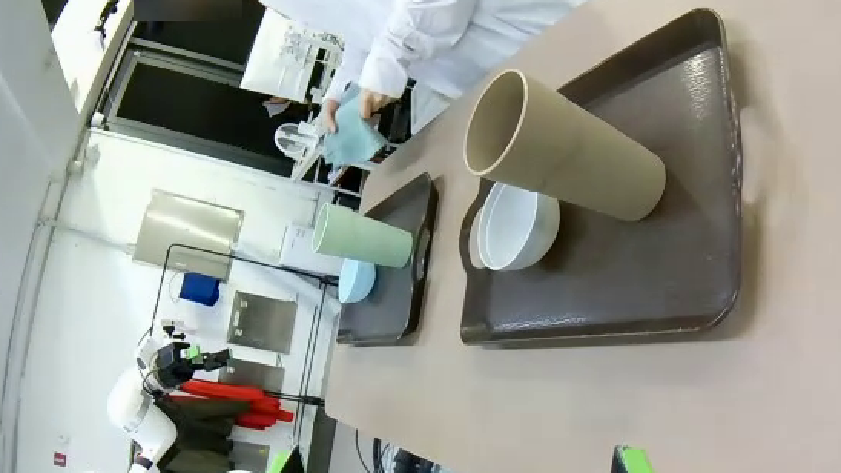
Out of the tan-brown cup at (530, 140) and the white bowl at (533, 228), closest to the camera is the tan-brown cup.
